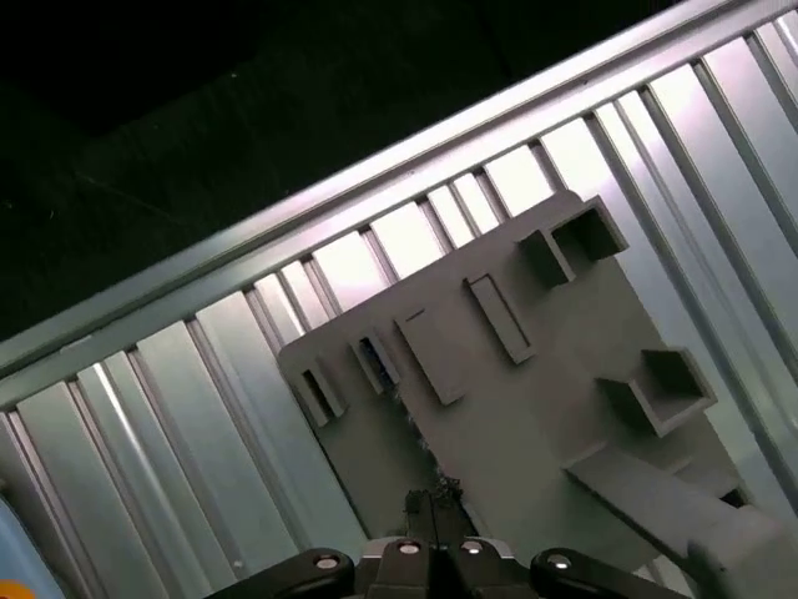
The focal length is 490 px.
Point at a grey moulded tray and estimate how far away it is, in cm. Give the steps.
Location: (514, 358)
Edges: (359, 514), (662, 343)
Apparent size = √((662 - 359)² + (514 - 343)²) = 348 px
Physical size ≈ 20.9 cm
Depth = focal length × physical size / apparent size = 490 × 20.9 / 348 = 29.4 cm
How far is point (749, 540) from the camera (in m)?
0.156
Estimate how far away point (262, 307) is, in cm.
30.2
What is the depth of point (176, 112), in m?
1.124
